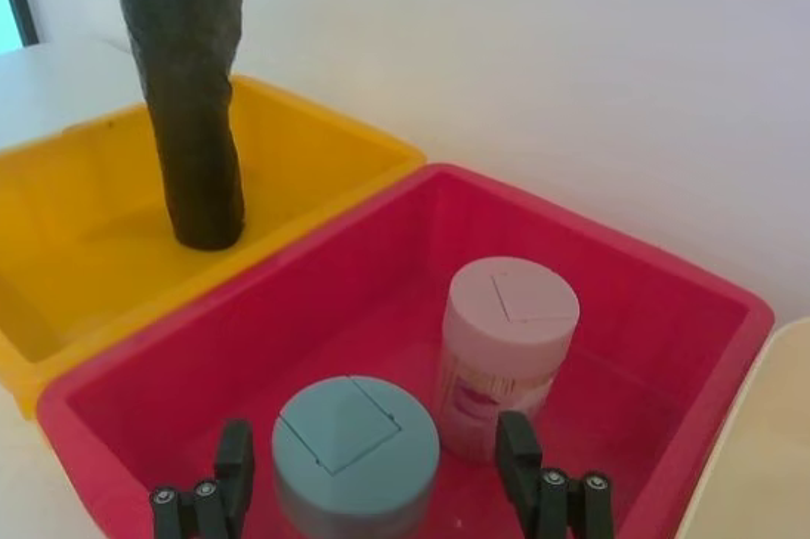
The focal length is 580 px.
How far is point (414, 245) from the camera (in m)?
0.325
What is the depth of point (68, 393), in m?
0.199
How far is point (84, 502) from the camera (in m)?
0.172
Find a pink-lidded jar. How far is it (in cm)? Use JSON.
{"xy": [510, 338], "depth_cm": 20.3}
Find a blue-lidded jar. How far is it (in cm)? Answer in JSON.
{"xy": [355, 452], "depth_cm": 16.4}
